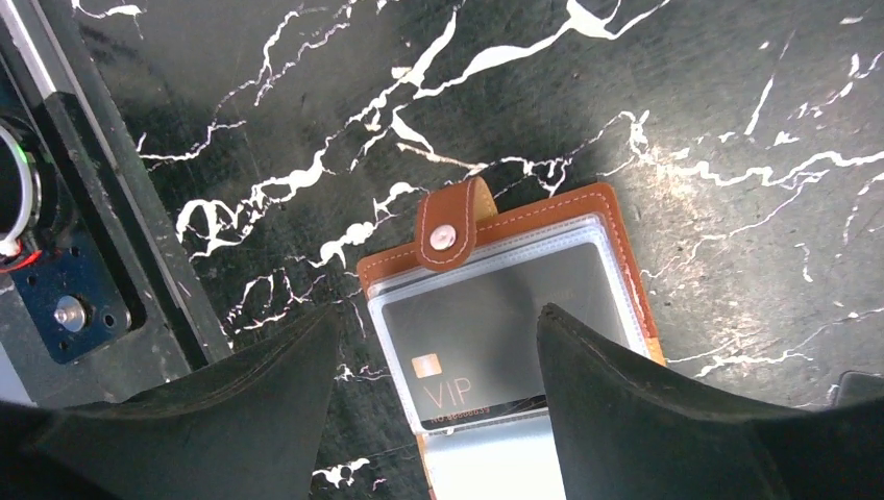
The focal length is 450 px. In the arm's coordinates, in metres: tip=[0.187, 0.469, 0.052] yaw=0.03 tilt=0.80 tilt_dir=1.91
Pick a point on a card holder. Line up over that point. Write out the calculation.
Card holder: pixel (459, 286)
Spot straight below the gripper: (455, 297)
Offset right in the picture ≈ 0.001 m
Offset up in the picture ≈ 0.005 m
Picture right, in the arm's axes = (cos(yaw), sin(yaw)) = (cos(0.03), sin(0.03)) = (1.000, 0.030)
Picture up, in the arm's axes = (-sin(yaw), cos(yaw)) = (-0.030, 1.000)
Move = offset right × picture right + offset up × picture up = 0.001 × (1.000, 0.030) + 0.005 × (-0.030, 1.000) = (0.001, 0.005) m
Target = tip + move = (0.187, 0.469) + (0.001, 0.005) = (0.188, 0.474) m
Length of the move = √(0.001² + 0.005²) = 0.005 m
Lined up before moving (within 0.02 m)? 0.005 < 0.02, so yes
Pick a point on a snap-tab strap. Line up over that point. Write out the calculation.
Snap-tab strap: pixel (459, 205)
Spot straight below the gripper: (455, 297)
Offset right in the picture ≈ 0.005 m
Offset up in the picture ≈ 0.035 m
Picture right, in the arm's axes = (cos(yaw), sin(yaw)) = (cos(0.03), sin(0.03)) = (1.000, 0.030)
Picture up, in the arm's axes = (-sin(yaw), cos(yaw)) = (-0.030, 1.000)
Move = offset right × picture right + offset up × picture up = 0.005 × (1.000, 0.030) + 0.035 × (-0.030, 1.000) = (0.004, 0.035) m
Target = tip + move = (0.187, 0.469) + (0.004, 0.035) = (0.191, 0.504) m
Length of the move = √(0.004² + 0.035²) = 0.035 m
Lined up before moving (within 0.02 m)? 0.035 ≥ 0.02, so no
